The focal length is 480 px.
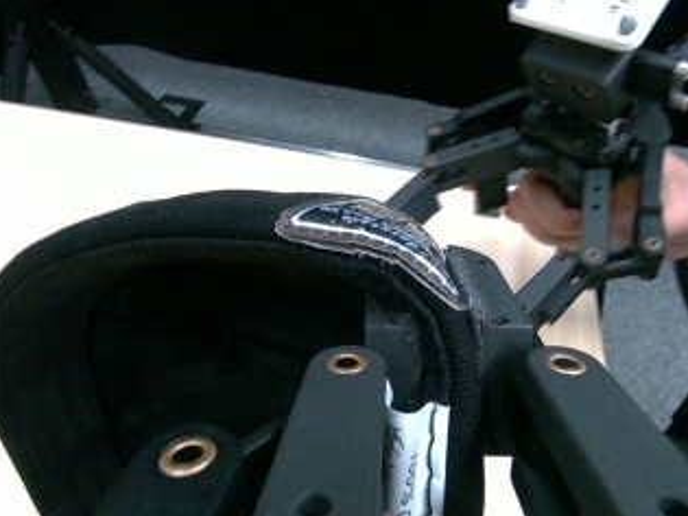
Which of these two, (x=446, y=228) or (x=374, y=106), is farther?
(x=374, y=106)

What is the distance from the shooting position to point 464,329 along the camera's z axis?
7.9 centimetres

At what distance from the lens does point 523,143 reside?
0.741ft

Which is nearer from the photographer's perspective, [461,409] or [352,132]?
[461,409]

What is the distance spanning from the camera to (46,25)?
1.34 meters

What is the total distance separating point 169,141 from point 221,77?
146.3 cm

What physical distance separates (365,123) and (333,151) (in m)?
0.19

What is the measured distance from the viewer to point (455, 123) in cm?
24.7

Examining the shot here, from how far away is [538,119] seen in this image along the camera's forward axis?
21.8 cm

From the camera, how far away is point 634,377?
1.02 meters

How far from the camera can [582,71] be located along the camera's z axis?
18.0 cm

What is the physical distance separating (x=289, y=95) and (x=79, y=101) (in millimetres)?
657

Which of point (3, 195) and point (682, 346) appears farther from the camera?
point (682, 346)

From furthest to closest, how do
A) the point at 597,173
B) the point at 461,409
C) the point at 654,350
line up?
the point at 654,350 → the point at 597,173 → the point at 461,409

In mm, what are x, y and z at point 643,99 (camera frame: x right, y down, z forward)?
(123, -65, 183)

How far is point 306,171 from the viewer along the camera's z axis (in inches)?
16.62

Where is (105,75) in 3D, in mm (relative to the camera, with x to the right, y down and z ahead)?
(-696, -537, 1451)

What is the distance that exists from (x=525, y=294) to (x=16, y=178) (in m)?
0.41

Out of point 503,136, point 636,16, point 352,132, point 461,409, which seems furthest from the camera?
point 352,132

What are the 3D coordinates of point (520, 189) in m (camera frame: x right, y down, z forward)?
(0.097, -0.038, 0.251)

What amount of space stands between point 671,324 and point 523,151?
1.17m

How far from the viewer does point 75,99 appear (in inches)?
60.59

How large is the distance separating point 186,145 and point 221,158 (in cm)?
3.7
